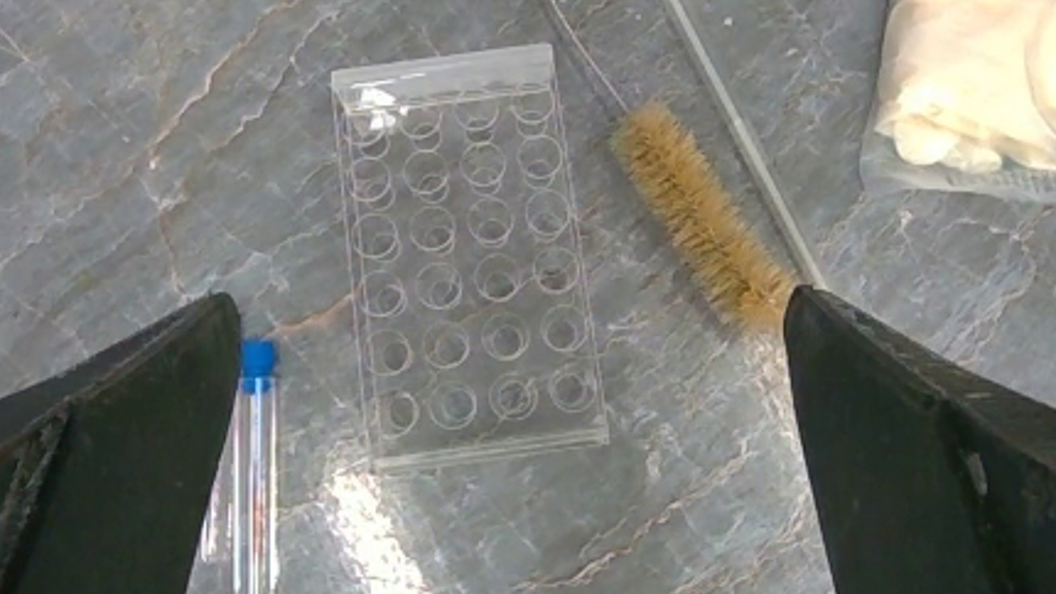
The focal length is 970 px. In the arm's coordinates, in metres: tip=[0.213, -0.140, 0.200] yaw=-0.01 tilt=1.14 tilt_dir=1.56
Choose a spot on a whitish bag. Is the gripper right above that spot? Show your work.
Whitish bag: pixel (1008, 33)
Going straight down, the gripper lands at: (518, 395)
Offset right in the picture ≈ 0.173 m
Offset up in the picture ≈ 0.123 m
Picture right, in the arm's axes = (cos(yaw), sin(yaw)) = (cos(-0.01), sin(-0.01)) = (1.000, -0.010)
Picture up, in the arm's axes = (-sin(yaw), cos(yaw)) = (0.010, 1.000)
Move = offset right * picture right + offset up * picture up = 0.173 * (1.000, -0.010) + 0.123 * (0.010, 1.000) = (0.174, 0.121) m
Target = tip + move = (0.213, -0.140) + (0.174, 0.121) = (0.387, -0.019) m
Distance to move = sqrt(0.174^2 + 0.121^2) = 0.212 m
Lined up (within 0.02 m)? 0.212 >= 0.02, so no
